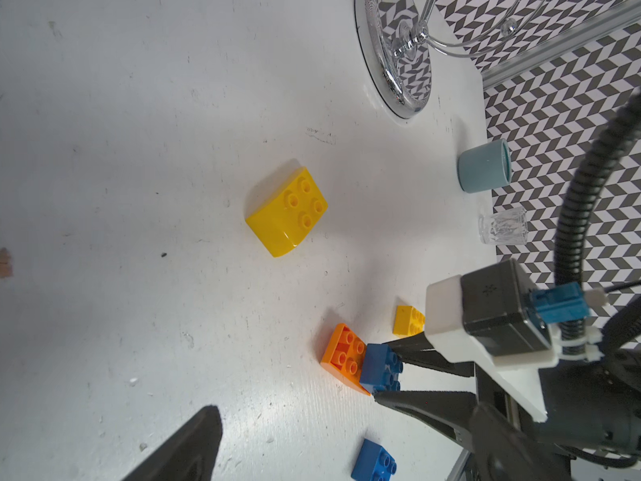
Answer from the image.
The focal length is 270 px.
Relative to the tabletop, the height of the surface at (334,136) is 0.000 m.
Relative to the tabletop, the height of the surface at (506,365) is 0.132 m.
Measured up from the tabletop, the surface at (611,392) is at 0.169 m.
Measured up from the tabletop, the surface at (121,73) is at 0.000 m.
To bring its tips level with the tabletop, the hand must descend 0.095 m.
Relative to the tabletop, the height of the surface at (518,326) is 0.141 m.
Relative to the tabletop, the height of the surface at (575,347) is 0.156 m.
